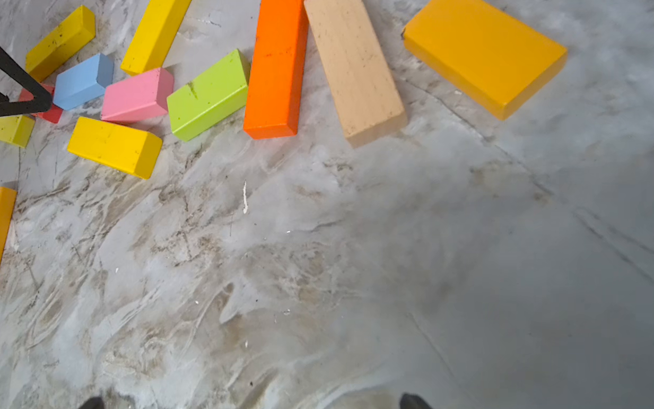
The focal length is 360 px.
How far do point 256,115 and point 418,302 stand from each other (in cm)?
12.3

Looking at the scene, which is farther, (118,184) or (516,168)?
(118,184)

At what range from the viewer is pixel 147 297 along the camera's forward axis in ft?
0.70

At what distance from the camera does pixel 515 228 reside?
0.16 meters

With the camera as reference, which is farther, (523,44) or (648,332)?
(523,44)

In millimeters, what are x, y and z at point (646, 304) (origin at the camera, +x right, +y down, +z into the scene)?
(106, 32, 146)

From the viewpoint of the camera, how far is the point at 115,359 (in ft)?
0.68

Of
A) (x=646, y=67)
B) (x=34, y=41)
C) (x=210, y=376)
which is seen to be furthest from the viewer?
(x=34, y=41)

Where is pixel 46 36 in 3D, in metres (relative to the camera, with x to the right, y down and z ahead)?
(-0.280, -0.158, 0.312)

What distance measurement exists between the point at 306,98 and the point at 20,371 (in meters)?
0.29

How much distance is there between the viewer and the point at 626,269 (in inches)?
5.89

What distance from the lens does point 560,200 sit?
0.16 metres

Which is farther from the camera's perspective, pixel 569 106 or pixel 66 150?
pixel 66 150

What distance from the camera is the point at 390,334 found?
0.17m

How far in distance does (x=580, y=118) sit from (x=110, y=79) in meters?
0.31

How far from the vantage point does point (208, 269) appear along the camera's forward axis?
20.3 cm

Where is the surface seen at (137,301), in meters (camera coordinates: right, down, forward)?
(-0.125, 0.060, 0.214)

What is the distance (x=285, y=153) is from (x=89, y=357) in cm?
18.6

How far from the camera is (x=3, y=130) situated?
11.90 inches

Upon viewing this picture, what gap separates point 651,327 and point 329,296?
111 millimetres

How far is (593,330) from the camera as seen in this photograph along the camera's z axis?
0.15 meters

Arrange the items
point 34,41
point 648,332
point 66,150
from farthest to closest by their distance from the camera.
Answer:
point 34,41 > point 66,150 > point 648,332

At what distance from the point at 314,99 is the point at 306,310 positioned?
0.11 metres
